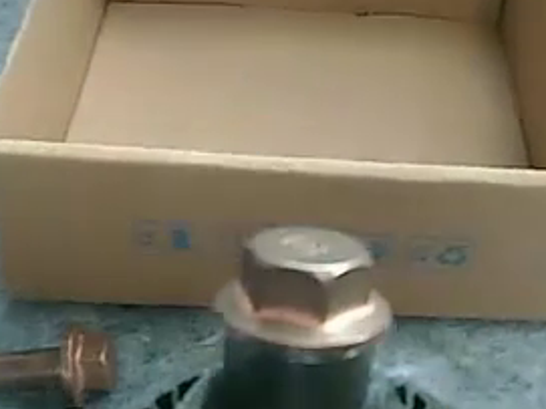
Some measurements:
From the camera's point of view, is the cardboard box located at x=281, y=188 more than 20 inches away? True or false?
False.
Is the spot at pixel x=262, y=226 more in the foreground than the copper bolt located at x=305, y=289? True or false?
False.
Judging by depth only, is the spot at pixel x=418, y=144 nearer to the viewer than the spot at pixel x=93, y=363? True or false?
False.
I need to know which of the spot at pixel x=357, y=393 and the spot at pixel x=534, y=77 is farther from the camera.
The spot at pixel x=534, y=77.
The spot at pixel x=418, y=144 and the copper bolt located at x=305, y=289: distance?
Approximately 8.2 inches.
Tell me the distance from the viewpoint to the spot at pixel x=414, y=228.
Approximately 8.7 inches.
